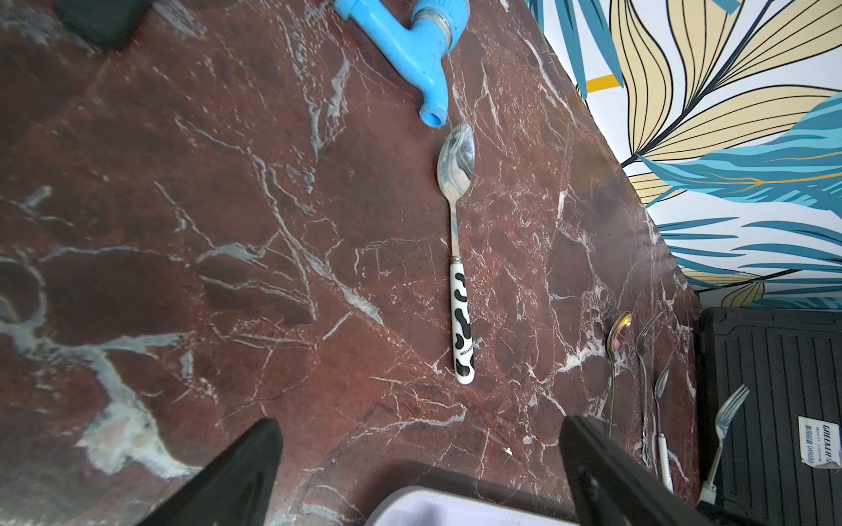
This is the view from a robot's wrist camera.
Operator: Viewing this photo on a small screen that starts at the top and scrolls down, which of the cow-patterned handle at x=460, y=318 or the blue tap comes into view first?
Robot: the blue tap
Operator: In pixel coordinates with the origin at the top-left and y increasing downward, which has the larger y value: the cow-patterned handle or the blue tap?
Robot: the cow-patterned handle
